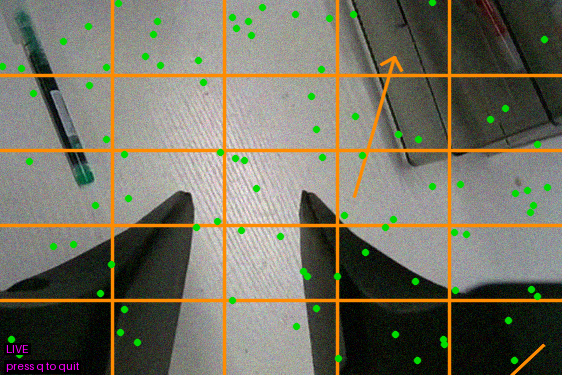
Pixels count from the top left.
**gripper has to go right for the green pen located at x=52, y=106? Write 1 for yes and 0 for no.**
0

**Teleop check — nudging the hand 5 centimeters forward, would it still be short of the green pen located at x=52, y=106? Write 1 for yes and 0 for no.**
1

